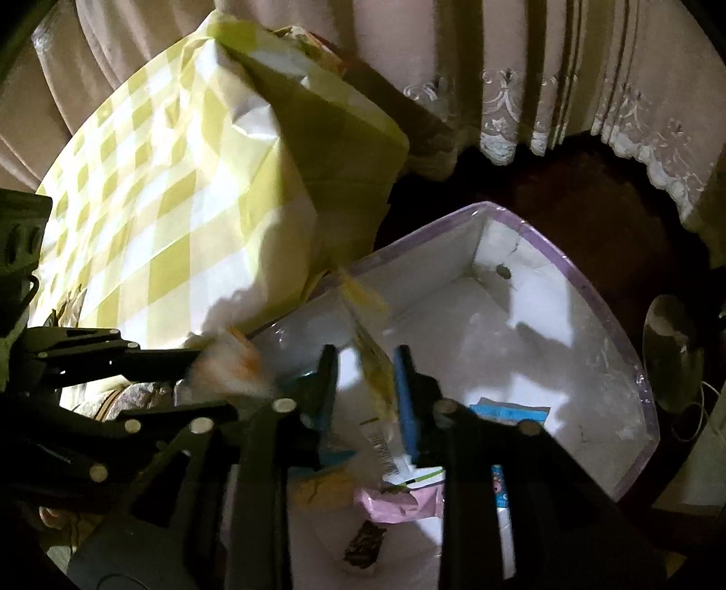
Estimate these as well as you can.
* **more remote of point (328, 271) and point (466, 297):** point (466, 297)
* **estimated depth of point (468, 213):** 193 millimetres
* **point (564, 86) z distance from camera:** 577 millimetres
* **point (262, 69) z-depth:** 207 millimetres
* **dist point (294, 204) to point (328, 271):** 52 millimetres
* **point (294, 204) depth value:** 180 millimetres
